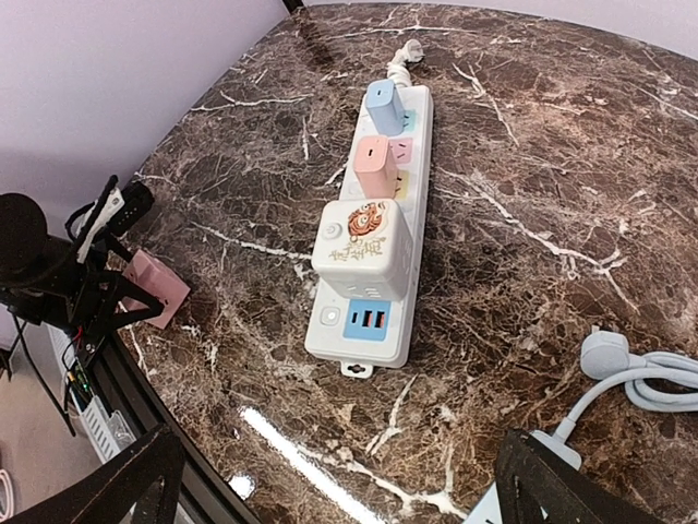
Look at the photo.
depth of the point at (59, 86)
473 mm.
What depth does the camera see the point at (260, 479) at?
Close to 281 mm.
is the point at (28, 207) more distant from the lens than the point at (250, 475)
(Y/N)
N
